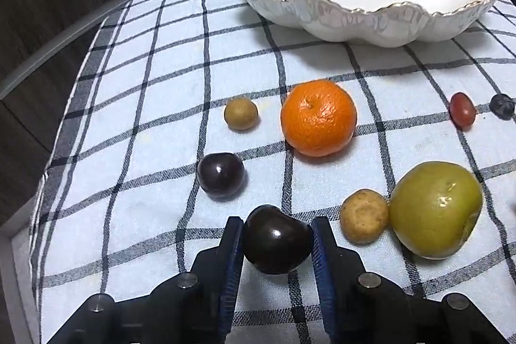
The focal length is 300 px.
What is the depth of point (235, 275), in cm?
9.0
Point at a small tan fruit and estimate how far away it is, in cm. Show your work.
Location: (241, 113)
Opposite edges: (236, 96), (245, 130)
Span in pixels = √((245 - 236)² + (130 - 96)²) = 35 px
Real span ≈ 2.4 cm
Depth = focal length · real span / span in pixels = 300 · 2.4 / 35 = 20.6 cm
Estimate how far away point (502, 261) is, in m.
0.125
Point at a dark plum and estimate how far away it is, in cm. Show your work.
Location: (220, 175)
Opposite edges: (199, 184), (244, 166)
Span in pixels = √((244 - 199)² + (184 - 166)²) = 48 px
Real span ≈ 2.8 cm
Depth = focal length · real span / span in pixels = 300 · 2.8 / 48 = 17.5 cm
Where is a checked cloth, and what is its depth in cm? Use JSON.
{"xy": [165, 62], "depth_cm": 26.6}
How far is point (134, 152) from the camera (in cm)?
20.6
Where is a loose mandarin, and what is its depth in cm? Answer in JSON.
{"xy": [318, 117], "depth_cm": 16.4}
